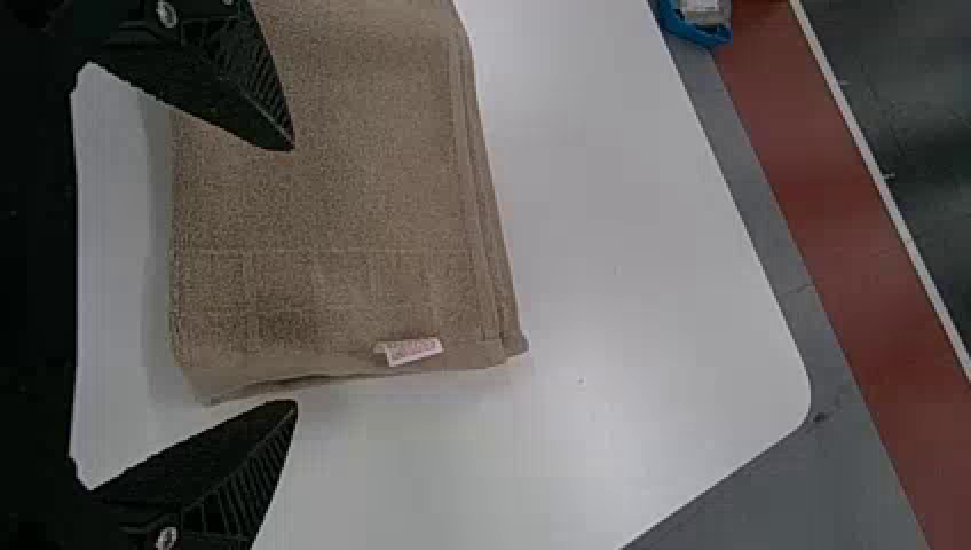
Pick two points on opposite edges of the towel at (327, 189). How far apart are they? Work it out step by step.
Real size ~ 17.2 cm
Endpoints: (175, 209), (488, 170)
Size in pixels = sqrt((488 - 175)**2 + (209 - 170)**2) = 315 px
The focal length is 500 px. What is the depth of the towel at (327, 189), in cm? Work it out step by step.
Depth = focal length * real size / size in pixels = 500 * 17.2 / 315 = 27.3 cm
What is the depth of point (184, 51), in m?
0.128
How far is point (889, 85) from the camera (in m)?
2.765
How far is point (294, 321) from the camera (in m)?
0.237
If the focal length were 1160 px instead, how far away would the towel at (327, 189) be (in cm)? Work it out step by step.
Depth = focal length * real size / size in pixels = 1160 * 17.2 / 315 = 63.3 cm
